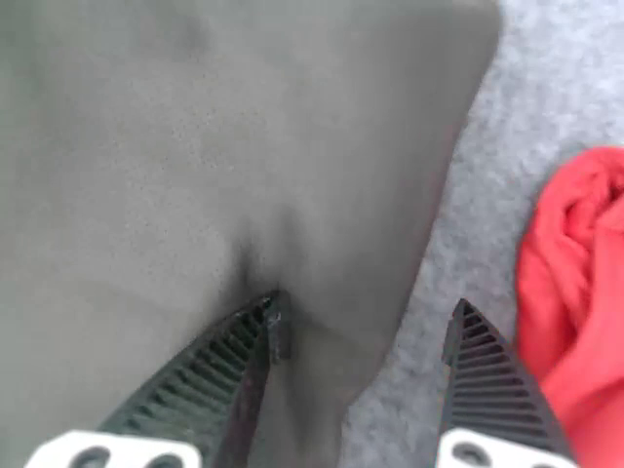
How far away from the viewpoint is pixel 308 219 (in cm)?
13.5

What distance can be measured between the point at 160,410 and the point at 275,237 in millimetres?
62

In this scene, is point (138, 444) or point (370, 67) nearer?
point (138, 444)

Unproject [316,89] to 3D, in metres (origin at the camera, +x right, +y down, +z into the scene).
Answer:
(-0.001, -0.044, 0.134)

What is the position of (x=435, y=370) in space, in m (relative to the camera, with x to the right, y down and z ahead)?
(0.036, 0.043, 0.139)

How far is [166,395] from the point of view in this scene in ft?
0.294

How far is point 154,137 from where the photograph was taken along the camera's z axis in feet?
0.435

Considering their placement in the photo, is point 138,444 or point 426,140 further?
point 426,140

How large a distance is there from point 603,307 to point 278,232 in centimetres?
8.8

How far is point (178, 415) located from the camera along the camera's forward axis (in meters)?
0.086

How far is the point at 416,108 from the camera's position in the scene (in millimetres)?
135

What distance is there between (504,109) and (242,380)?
112mm

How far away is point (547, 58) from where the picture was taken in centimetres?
14.2

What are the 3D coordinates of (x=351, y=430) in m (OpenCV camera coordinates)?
(0.009, 0.059, 0.133)

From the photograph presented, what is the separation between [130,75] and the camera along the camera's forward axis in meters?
0.131

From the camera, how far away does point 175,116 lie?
0.133 m

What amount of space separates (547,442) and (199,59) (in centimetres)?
13.0

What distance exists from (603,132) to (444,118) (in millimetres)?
58

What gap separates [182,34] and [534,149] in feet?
0.377

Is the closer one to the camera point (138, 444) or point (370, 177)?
point (138, 444)

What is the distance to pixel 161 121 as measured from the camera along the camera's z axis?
133 millimetres
